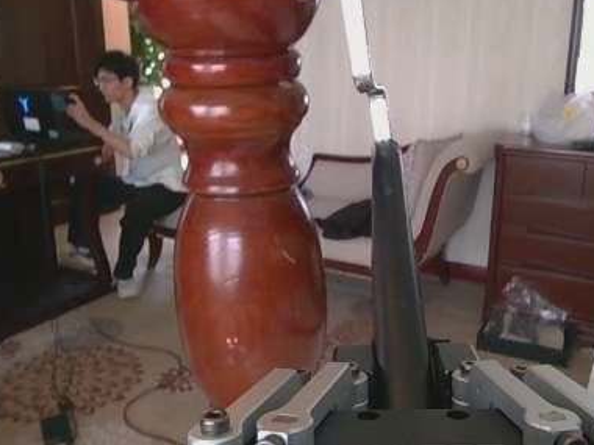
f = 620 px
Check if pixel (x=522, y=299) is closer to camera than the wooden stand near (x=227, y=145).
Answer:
no
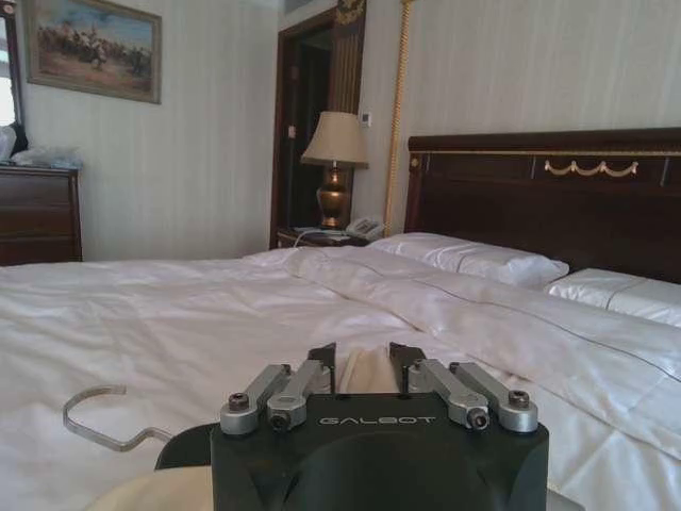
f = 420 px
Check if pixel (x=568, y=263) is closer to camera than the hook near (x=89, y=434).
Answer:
no
